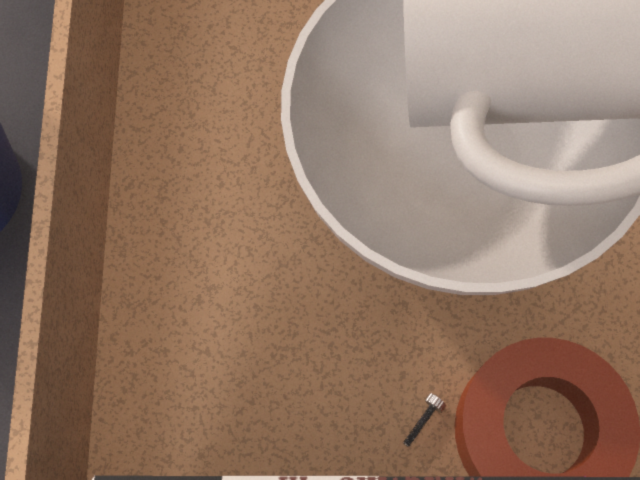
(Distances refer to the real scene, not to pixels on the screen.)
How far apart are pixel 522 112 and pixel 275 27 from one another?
13.2 cm

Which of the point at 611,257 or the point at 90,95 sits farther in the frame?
the point at 611,257

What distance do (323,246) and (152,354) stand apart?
0.243ft

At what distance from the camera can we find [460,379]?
33.6 centimetres

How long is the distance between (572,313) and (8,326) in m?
0.207

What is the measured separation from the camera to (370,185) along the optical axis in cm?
35.4

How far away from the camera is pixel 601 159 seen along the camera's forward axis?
34.2cm

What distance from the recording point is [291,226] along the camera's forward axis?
0.354 m

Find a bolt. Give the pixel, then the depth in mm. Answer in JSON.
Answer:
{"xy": [425, 417], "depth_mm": 327}

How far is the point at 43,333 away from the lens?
271 millimetres

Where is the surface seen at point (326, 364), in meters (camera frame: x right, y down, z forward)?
(0.002, 0.045, 0.338)

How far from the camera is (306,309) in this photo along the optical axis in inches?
13.54

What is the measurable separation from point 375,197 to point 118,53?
0.119 m

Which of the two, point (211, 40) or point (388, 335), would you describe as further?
point (211, 40)

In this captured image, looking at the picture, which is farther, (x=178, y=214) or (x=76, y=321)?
(x=178, y=214)

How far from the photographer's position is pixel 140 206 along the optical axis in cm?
35.6

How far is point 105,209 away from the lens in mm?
351

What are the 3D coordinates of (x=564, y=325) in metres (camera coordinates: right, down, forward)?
(0.089, 0.031, 0.343)
